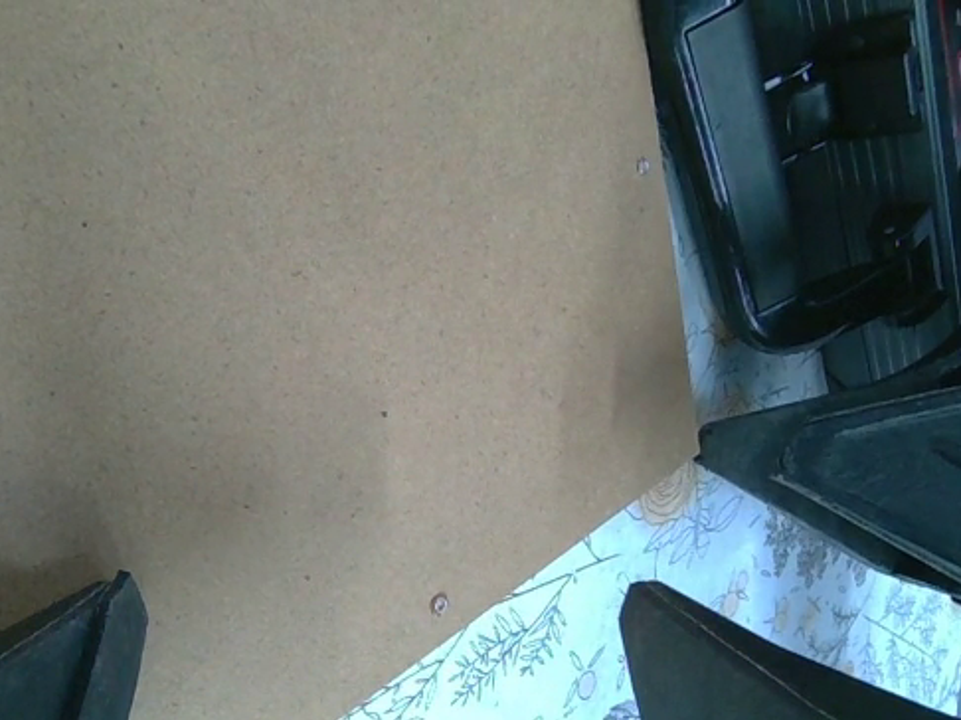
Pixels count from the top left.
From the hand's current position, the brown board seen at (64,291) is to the left.
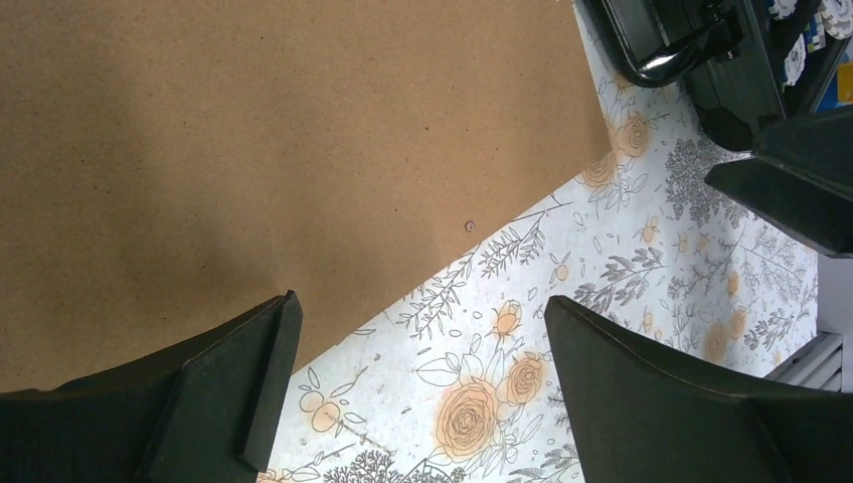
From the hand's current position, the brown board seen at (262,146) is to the left.
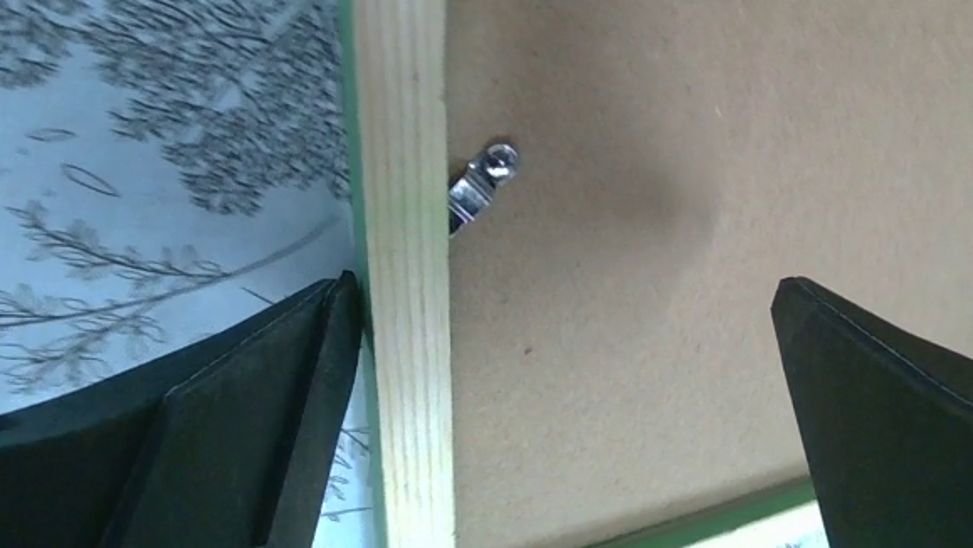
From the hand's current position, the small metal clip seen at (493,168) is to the left.
